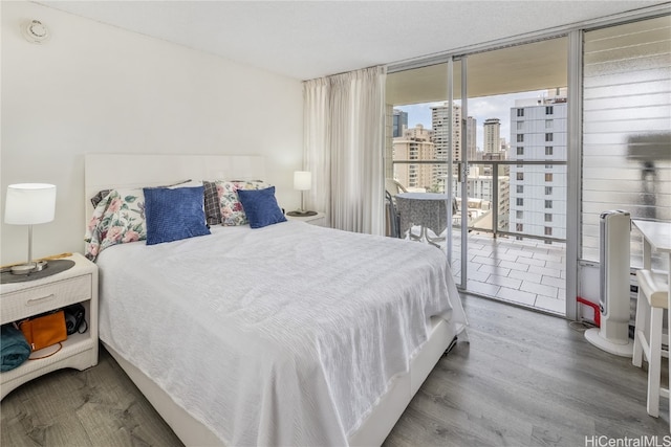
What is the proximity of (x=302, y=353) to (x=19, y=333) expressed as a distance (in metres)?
1.93

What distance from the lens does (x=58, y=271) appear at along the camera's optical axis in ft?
6.59

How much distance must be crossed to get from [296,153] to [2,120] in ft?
9.23

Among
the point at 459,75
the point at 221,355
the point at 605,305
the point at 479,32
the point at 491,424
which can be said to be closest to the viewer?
the point at 221,355

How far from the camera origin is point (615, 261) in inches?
91.5

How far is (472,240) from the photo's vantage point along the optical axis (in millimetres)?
5379

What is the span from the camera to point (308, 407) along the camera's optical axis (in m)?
1.07

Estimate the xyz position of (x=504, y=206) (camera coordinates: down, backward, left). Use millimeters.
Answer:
(-256, -5105, -2588)

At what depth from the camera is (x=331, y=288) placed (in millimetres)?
1588

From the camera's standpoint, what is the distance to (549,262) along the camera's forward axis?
4.31m

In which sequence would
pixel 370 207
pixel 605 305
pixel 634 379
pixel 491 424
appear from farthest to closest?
1. pixel 370 207
2. pixel 605 305
3. pixel 634 379
4. pixel 491 424

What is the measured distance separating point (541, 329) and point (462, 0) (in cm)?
254

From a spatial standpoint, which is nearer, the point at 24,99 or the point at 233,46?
the point at 24,99

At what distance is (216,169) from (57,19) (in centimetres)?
158

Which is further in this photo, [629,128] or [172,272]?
[629,128]

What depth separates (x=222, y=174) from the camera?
349cm

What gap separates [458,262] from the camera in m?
3.72

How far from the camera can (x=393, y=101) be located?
13.1ft

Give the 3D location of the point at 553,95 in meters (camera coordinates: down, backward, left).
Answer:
(-1.65, -4.31, -2.81)

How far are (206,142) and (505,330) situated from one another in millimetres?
3224

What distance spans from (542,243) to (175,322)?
5141mm

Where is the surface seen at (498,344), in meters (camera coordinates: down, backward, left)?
(0.89, -2.43, -1.19)

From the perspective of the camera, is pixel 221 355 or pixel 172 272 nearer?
pixel 221 355
